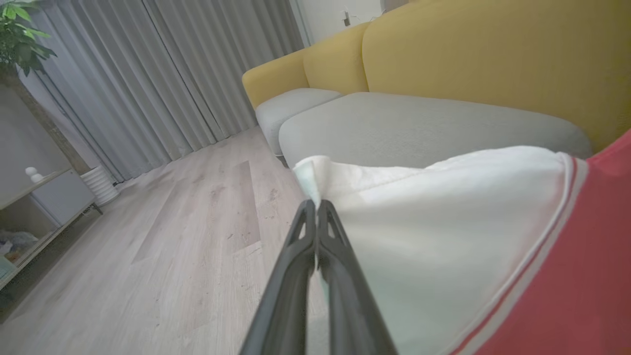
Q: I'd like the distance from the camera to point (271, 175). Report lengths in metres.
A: 1.637 metres.
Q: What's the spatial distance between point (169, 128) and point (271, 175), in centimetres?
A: Approximately 216.0 centimetres.
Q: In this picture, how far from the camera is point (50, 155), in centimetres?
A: Close to 220.8 centimetres.
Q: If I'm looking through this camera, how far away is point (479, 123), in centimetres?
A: The camera is 56.7 centimetres from point (479, 123).
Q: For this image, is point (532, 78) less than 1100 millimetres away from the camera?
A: Yes.
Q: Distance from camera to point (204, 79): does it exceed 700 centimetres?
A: No.
